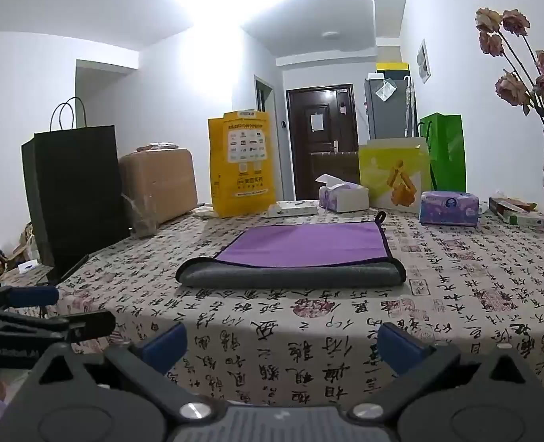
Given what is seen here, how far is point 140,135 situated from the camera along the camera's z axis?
341.9 cm

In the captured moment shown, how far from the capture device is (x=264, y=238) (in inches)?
22.57

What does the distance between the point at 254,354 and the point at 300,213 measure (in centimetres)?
53.7

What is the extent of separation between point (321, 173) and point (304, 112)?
150.67 inches

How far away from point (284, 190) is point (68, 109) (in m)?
3.541

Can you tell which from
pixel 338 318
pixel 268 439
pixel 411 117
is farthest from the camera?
pixel 411 117

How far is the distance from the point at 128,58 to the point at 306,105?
307.6 cm

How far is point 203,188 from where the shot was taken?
3.356m

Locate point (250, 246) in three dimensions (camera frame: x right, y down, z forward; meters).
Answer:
(-0.039, 0.046, 0.535)

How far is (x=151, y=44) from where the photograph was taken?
316.1cm

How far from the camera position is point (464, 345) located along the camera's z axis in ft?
0.667

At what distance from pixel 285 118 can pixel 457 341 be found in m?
5.201

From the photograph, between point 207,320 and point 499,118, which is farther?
point 499,118

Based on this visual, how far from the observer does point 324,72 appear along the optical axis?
4.648m

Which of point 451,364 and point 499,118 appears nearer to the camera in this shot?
point 451,364

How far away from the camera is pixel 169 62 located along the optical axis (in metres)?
3.132

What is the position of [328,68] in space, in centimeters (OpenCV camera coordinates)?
(94.0, -269.6, 459.9)

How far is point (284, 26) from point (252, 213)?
3.583 m

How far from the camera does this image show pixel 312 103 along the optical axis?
4.907m

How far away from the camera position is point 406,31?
2.568 meters

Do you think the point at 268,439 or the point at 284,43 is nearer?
the point at 268,439

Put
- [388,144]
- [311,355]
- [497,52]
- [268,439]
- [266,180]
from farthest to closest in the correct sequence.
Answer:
[266,180] > [388,144] > [497,52] > [311,355] > [268,439]

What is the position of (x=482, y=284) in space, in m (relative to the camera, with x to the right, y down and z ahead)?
(0.259, 0.071, 0.289)
